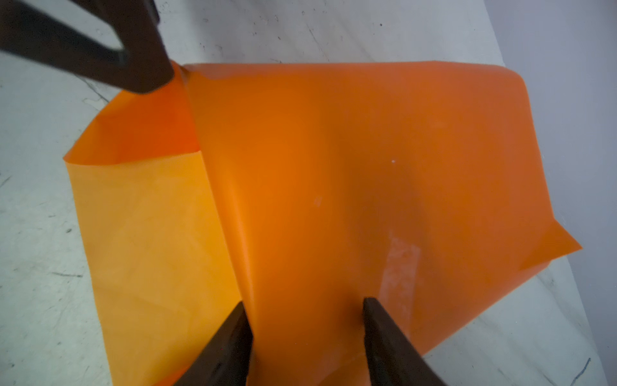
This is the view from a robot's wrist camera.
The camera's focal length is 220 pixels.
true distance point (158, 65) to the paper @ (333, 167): 7.0 cm.
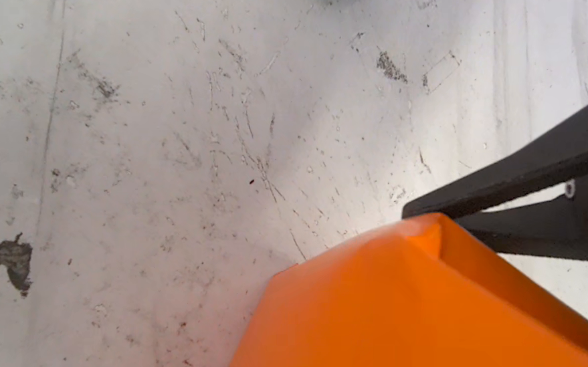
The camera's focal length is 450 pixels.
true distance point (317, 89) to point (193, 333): 15.2 cm.
